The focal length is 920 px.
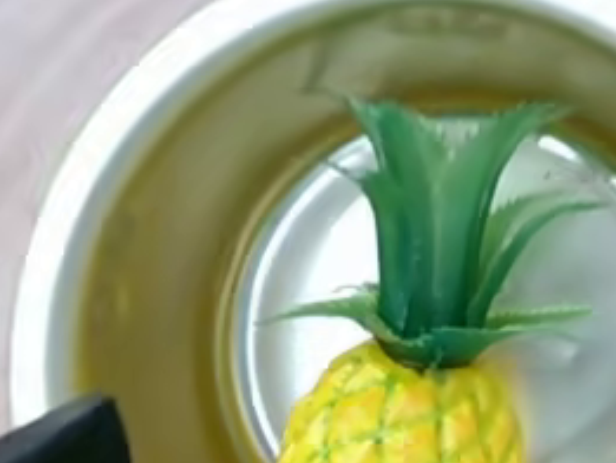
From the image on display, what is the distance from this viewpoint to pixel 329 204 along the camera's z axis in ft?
0.741

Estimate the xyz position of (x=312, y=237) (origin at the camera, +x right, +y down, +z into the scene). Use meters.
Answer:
(0.002, 0.001, 0.227)

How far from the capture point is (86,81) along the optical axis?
0.888 feet

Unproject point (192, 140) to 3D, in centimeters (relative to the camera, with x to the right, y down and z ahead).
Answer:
(-2.3, -1.9, 19.5)

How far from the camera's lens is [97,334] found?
197mm

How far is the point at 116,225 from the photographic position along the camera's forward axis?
19.5 centimetres

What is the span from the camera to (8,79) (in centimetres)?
27.9

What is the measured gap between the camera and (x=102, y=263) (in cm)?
19.5

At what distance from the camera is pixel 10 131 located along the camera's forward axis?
277 millimetres

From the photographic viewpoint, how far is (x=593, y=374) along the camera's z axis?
21.3 cm

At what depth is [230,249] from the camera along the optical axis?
0.220 m
